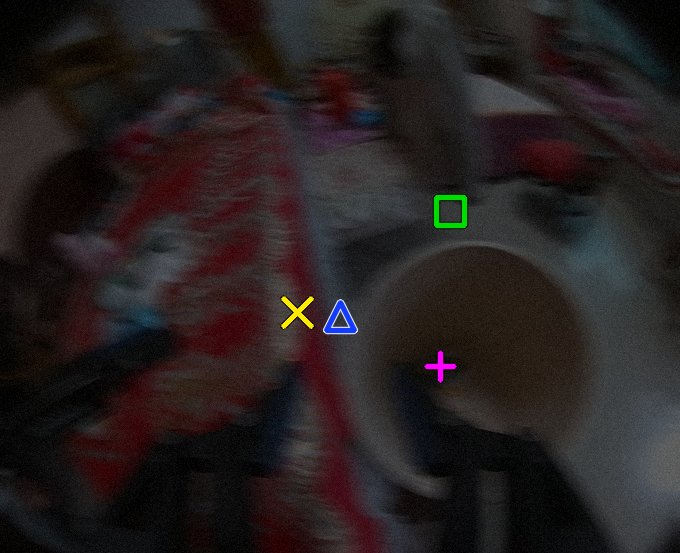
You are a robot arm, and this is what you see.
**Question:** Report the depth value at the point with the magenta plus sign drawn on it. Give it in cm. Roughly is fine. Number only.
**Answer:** 42

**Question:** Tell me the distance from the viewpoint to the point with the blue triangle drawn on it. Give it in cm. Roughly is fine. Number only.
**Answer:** 34

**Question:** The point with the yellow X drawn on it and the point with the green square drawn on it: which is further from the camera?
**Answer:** point with the green square drawn on it

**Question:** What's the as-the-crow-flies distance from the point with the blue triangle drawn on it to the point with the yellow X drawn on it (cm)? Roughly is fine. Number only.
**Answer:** 10

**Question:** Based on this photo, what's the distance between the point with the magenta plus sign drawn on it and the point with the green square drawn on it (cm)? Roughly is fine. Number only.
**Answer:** 103

